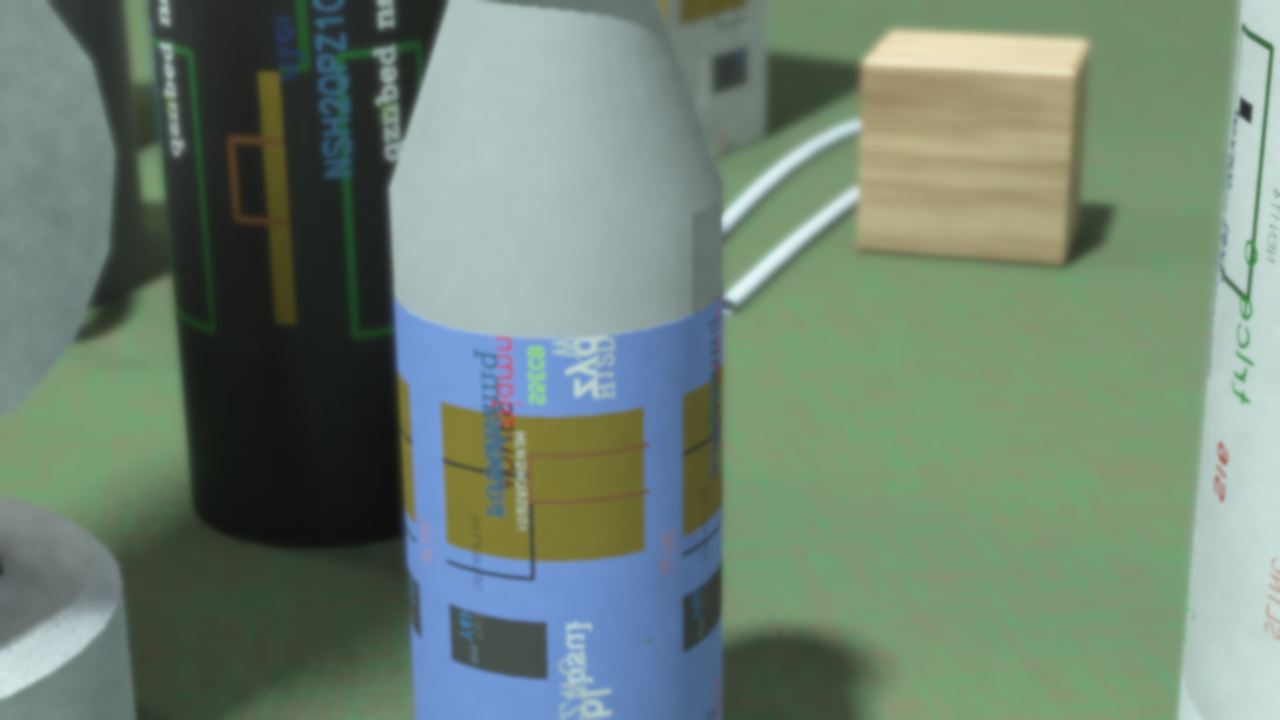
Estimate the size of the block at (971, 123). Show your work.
Real size ≈ 6.5 cm
Endpoints: (962, 259), (977, 35)
Size in the image = √((977 - 962)² + (259 - 35)²) = 225 px
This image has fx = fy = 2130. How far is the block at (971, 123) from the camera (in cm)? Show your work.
Distance from the camera = focal length × real size / size in the image = 2130 × 6.5 / 225 = 61.5 cm
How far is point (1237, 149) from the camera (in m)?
0.260
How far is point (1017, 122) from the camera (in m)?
0.582
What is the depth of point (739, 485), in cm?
45.3
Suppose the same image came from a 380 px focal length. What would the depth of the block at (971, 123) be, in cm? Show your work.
Distance from the camera = focal length × real size / size in the image = 380 × 6.5 / 225 = 11.0 cm
